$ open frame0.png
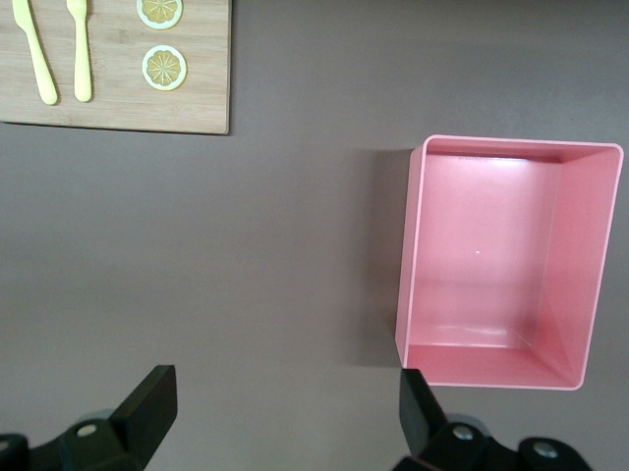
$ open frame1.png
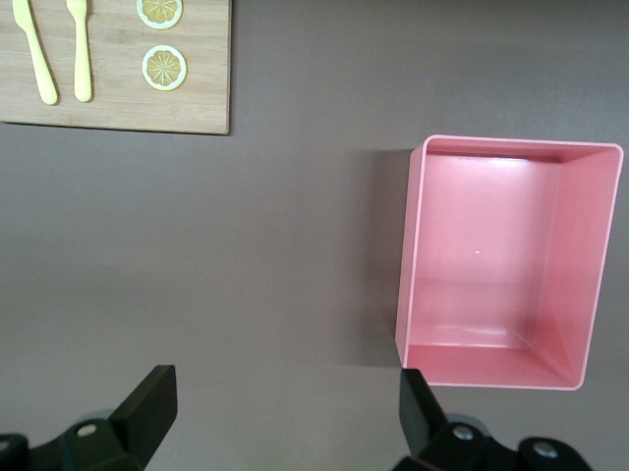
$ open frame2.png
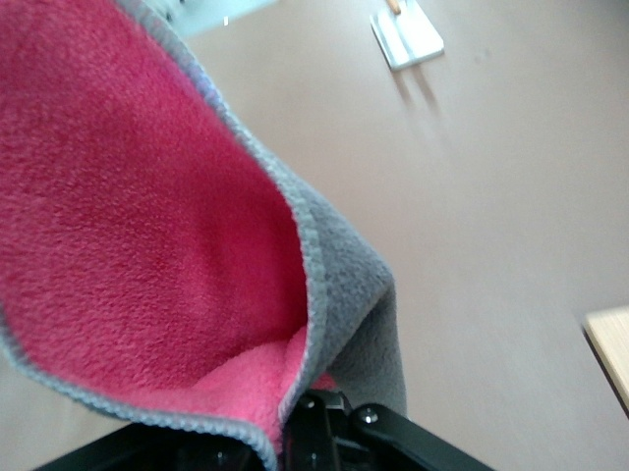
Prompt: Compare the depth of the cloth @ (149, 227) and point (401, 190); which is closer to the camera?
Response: the cloth @ (149, 227)

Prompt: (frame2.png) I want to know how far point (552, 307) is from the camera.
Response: 38.1 centimetres

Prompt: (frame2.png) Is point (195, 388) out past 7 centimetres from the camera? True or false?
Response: true

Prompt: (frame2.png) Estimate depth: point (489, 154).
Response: 52.8 centimetres

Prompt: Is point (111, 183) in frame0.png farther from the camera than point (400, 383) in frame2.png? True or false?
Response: true

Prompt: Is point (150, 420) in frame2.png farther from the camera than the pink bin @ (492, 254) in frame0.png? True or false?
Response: false

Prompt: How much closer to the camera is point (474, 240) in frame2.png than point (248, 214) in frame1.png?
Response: 10.0 centimetres

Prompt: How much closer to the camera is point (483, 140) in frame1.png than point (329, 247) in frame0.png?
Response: 11.9 centimetres

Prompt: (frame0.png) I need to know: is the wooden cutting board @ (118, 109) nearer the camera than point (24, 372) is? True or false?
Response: true

